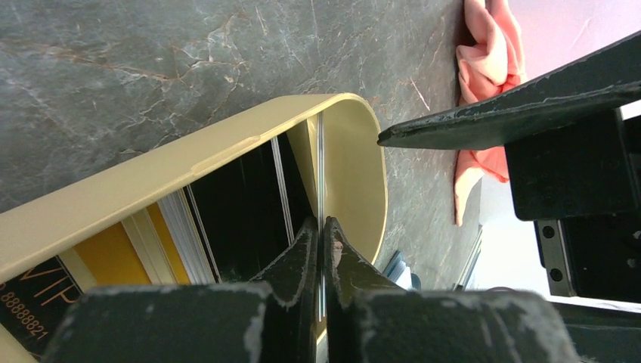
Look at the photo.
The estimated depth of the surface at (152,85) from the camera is 11.6 cm.
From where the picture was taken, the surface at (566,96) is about 11.3 cm away.
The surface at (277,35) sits 16.1 cm from the camera.
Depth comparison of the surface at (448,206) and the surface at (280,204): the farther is the surface at (448,206).
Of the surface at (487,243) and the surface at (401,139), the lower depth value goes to the surface at (401,139).
